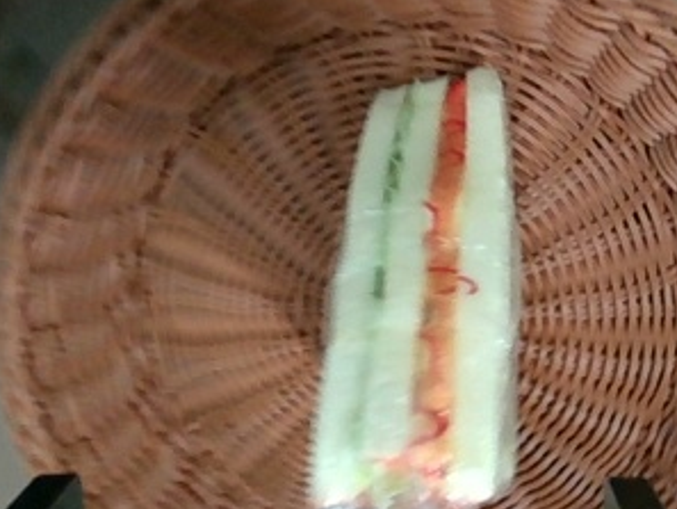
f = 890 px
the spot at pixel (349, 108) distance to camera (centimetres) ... 33
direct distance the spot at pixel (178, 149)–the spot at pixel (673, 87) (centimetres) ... 18
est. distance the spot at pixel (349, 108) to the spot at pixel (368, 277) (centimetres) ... 9
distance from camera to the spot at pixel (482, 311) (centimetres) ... 25
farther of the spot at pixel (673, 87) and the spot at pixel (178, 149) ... spot at pixel (178, 149)
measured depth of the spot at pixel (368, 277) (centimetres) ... 27
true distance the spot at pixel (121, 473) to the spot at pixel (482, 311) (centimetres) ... 18
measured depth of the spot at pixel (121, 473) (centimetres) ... 36
